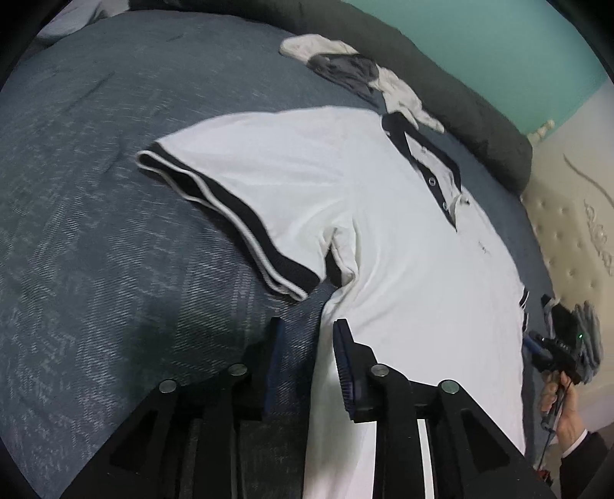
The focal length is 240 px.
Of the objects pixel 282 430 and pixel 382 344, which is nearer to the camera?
pixel 282 430

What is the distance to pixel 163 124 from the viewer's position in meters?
0.154

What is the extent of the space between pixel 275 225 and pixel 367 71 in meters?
0.576

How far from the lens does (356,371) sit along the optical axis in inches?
2.92

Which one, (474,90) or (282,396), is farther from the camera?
(474,90)

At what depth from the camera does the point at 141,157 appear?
121 mm

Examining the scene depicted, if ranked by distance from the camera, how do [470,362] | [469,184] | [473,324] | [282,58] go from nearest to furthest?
[470,362] < [473,324] < [282,58] < [469,184]

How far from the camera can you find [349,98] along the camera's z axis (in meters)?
0.347

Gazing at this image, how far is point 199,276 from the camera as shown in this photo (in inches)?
4.82

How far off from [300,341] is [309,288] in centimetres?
3.3

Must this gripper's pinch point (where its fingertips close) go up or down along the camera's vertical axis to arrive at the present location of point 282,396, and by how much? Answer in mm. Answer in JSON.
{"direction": "down", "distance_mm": 42}

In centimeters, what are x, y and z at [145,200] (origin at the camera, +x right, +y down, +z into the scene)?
(-10.3, -3.6, 12.3)

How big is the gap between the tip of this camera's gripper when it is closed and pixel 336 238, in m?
0.060

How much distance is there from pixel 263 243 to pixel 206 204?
48 mm

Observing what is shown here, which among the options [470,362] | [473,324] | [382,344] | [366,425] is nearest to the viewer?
[366,425]

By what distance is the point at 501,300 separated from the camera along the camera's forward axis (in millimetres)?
294

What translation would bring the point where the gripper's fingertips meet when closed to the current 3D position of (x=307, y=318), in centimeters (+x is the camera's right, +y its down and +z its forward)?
(0.1, 0.3, 1.2)

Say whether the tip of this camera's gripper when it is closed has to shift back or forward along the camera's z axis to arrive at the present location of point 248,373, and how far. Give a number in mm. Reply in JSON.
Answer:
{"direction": "back", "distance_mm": 59}

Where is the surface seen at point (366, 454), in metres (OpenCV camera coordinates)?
(0.038, 0.125, 0.109)

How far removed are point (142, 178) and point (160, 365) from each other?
120 millimetres

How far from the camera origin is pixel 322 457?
10.0cm

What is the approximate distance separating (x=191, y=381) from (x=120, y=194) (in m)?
0.123

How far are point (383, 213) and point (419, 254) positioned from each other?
2.18 inches

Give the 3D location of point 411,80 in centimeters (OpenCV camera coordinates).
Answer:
(34.1, -57.9, 55.6)

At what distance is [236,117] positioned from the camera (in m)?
0.182

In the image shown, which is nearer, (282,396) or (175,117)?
(282,396)

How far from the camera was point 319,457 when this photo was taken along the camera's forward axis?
0.100 meters
